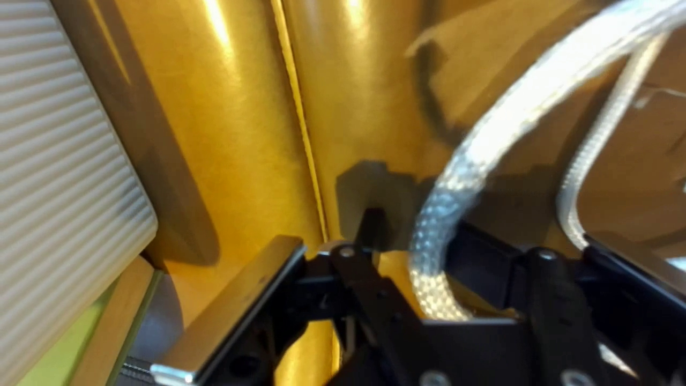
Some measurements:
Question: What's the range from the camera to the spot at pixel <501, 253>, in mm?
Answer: 130

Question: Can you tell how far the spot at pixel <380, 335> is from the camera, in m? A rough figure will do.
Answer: 0.08

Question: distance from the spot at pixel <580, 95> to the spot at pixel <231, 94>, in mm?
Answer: 132

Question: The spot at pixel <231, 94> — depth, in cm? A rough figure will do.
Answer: 17

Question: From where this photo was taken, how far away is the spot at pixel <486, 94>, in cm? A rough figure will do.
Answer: 14

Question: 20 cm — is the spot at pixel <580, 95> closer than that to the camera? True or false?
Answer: True.

